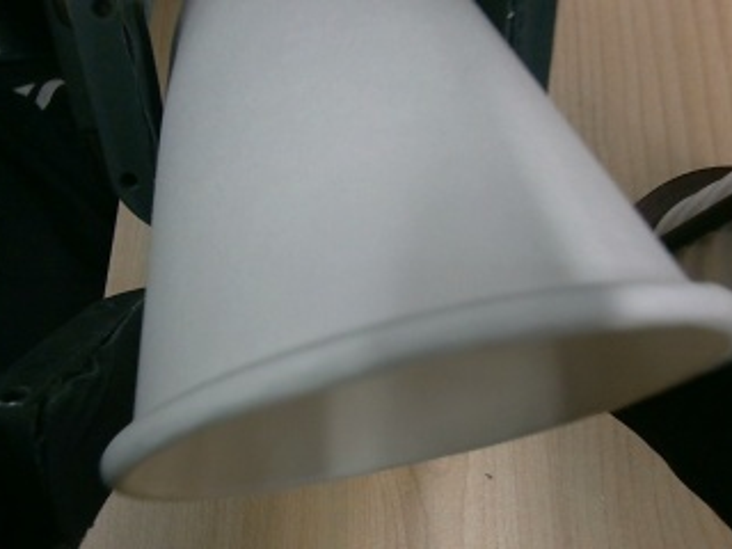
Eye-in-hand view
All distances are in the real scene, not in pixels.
The vector from point (454, 518) to point (598, 49) has a length of 206 millimetres.
In this image, the depth of point (598, 49) is roughly 225 millimetres.
The actual distance between point (174, 353) and point (513, 76) is close to 57 millimetres.
Straight-line distance, point (438, 502) to point (623, 472): 68 millimetres.
Measured from the camera, point (438, 502) is 177 millimetres away.
